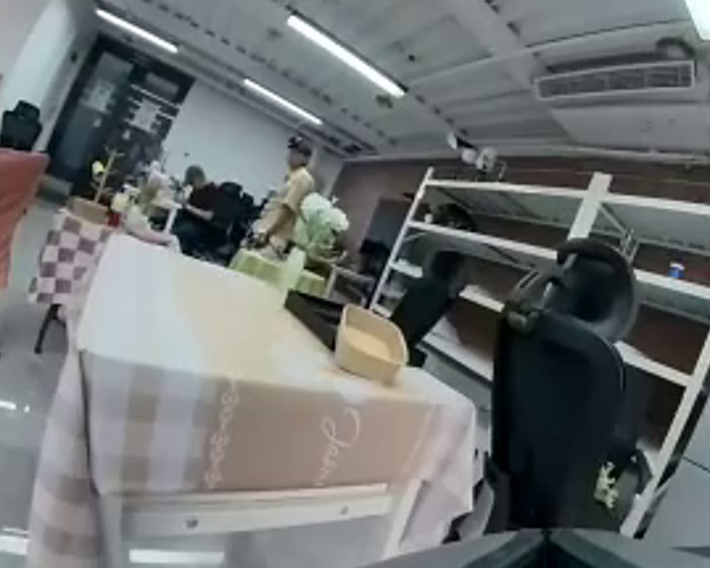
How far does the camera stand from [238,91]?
6.262 m

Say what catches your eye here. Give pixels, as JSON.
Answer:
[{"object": "container", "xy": [370, 350]}]

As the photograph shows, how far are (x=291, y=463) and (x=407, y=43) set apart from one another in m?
3.885

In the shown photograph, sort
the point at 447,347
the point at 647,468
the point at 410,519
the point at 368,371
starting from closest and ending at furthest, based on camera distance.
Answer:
1. the point at 368,371
2. the point at 410,519
3. the point at 647,468
4. the point at 447,347

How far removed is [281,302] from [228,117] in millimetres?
6042

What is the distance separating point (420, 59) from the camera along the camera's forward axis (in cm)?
369.0

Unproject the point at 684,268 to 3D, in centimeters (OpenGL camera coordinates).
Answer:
(198.4, 16.6, -189.3)

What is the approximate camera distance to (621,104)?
215.1 cm

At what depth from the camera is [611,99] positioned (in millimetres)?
2222

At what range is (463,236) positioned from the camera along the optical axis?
3.001 metres

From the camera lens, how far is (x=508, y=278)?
126.99 inches

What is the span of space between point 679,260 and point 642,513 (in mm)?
1648

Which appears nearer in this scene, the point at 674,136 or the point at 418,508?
the point at 418,508

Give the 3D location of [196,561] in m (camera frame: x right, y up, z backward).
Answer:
(-0.524, -0.757, -1.074)

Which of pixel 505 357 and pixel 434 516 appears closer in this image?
pixel 434 516

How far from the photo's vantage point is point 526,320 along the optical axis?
0.658 m

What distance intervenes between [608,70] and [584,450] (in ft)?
8.360

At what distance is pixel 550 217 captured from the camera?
9.482 ft
